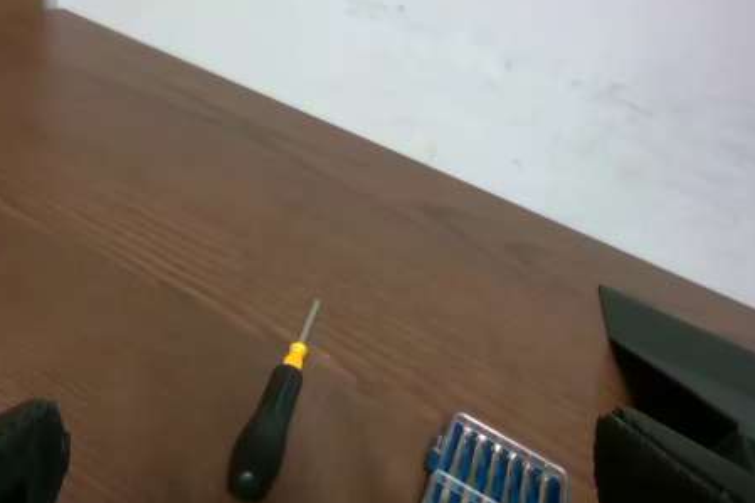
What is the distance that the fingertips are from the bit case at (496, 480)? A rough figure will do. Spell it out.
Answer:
Twenty-three centimetres.
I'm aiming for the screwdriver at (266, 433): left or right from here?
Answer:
Left.
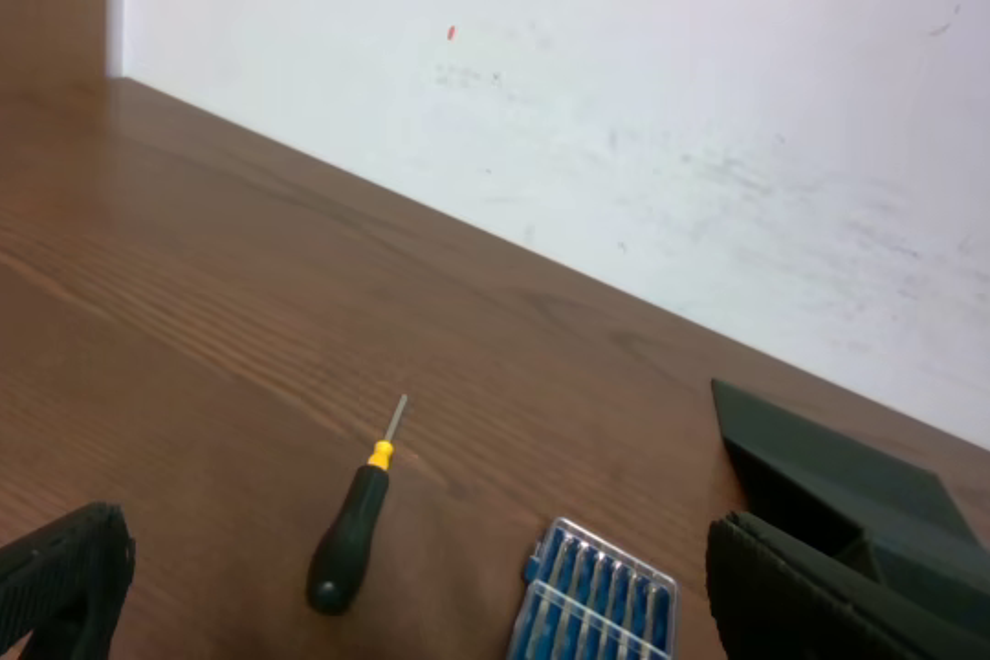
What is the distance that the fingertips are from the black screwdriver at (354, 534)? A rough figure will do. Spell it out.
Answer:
Eighteen centimetres.
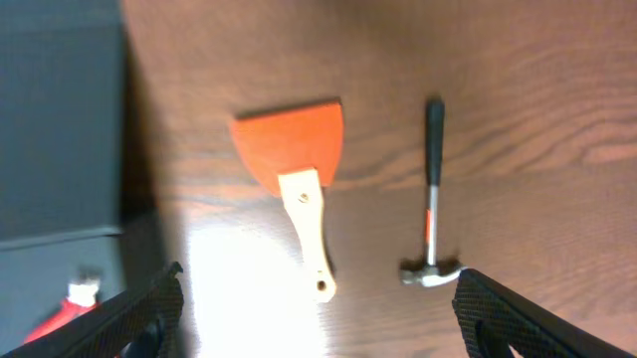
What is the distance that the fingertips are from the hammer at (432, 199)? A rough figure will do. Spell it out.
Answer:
Twenty-five centimetres.
